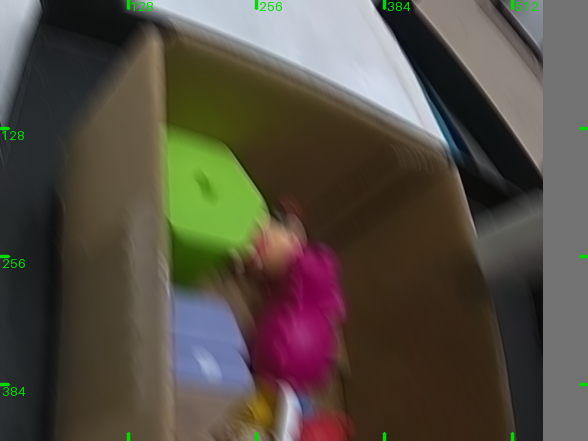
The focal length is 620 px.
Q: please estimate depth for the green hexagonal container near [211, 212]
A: Maybe 23.2 cm.
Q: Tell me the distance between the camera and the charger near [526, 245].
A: I'd estimate 22.8 cm.
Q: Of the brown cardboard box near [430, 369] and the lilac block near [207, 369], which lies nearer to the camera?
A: I'd say the lilac block.
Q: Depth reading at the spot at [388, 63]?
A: I'd say 49.9 cm.
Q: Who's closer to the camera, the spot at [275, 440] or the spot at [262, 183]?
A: Looks like the spot at [275, 440].
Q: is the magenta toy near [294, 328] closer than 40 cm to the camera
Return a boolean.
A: True
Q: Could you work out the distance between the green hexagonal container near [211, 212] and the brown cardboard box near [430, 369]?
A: approx 12.0 cm
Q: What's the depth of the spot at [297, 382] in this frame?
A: Its depth is about 24.5 cm.
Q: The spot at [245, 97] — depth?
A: Around 24.0 cm.
